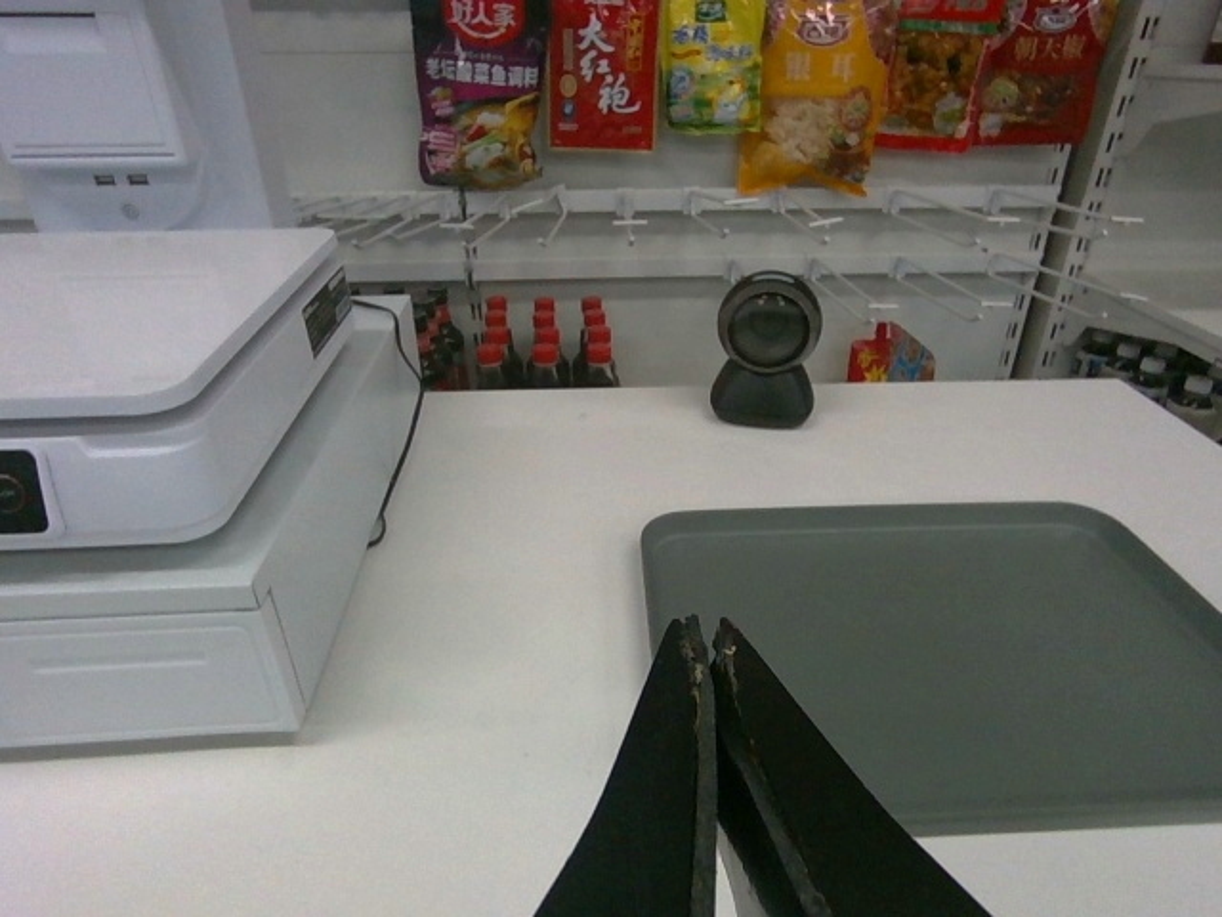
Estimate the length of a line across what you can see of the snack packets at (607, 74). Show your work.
True span ≈ 13.9 cm
Edges: (548, 73), (657, 76)
Apparent span = √((657 - 548)² + (76 - 73)²) = 109 px
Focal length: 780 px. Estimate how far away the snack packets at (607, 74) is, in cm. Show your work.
Depth = focal length × true span / apparent span = 780 × 13.9 / 109 = 99.5 cm
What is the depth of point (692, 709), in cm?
8.1
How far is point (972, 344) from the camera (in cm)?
125.1
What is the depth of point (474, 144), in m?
1.00
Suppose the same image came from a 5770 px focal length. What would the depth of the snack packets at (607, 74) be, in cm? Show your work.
Depth = focal length × true span / apparent span = 5770 × 13.9 / 109 = 735.8 cm
